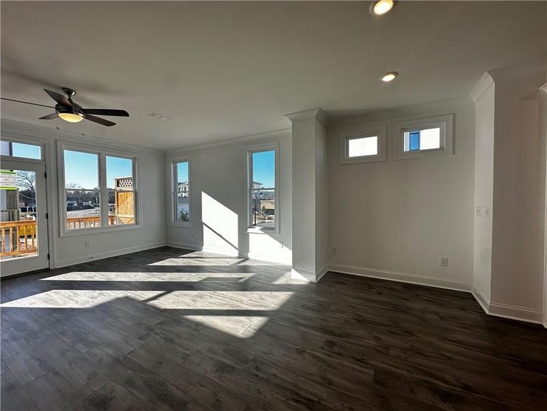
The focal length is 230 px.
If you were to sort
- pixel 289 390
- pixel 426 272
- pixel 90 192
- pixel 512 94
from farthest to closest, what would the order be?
1. pixel 90 192
2. pixel 426 272
3. pixel 512 94
4. pixel 289 390

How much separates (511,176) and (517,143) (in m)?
0.36

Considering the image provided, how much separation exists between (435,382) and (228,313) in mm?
2041

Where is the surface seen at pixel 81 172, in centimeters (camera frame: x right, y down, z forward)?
(-423, -72, 501)

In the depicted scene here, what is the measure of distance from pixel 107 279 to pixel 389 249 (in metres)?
4.80

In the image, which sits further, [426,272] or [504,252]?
[426,272]

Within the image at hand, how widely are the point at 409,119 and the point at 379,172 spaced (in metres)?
0.92

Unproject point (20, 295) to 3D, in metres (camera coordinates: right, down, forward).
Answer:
(-3.62, 1.29, 3.25)

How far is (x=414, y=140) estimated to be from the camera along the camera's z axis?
3.64 metres

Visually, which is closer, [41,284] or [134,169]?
[41,284]

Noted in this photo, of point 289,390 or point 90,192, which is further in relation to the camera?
point 90,192

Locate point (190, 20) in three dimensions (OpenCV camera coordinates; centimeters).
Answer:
(-65, -144, 177)

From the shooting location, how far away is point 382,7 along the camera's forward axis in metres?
1.64

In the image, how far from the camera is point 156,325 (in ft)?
8.19

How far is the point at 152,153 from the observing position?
6.27 m

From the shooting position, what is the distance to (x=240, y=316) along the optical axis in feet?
8.71

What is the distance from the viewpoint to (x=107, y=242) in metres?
5.39

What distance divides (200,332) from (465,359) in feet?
7.96

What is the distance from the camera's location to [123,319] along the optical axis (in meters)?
2.61

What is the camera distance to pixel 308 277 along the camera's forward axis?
12.4ft

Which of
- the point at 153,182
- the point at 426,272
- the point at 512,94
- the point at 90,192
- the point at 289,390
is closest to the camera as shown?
the point at 289,390

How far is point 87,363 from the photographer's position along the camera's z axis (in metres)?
1.92

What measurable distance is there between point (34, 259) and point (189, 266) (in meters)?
2.84
